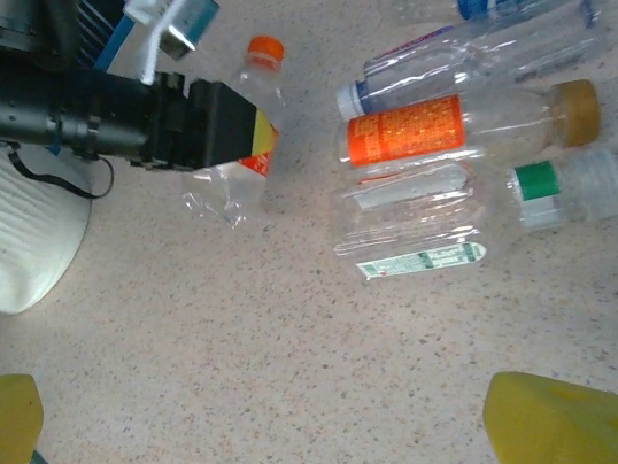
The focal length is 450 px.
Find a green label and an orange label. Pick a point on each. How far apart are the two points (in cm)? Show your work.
Green label: pixel (537, 178), depth: about 25.5 cm
Orange label: pixel (427, 126), depth: about 29.4 cm
Offset in the image plane: about 6.1 cm
Depth offset = 29.4 - 25.5 = 3.9 cm
Distance = sqrt(offset in the image plane^2 + depth offset^2) = sqrt(6.1^2 + 3.9^2) = 7.2 cm
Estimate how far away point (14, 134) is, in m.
0.264
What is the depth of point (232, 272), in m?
0.408
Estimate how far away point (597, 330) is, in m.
0.247
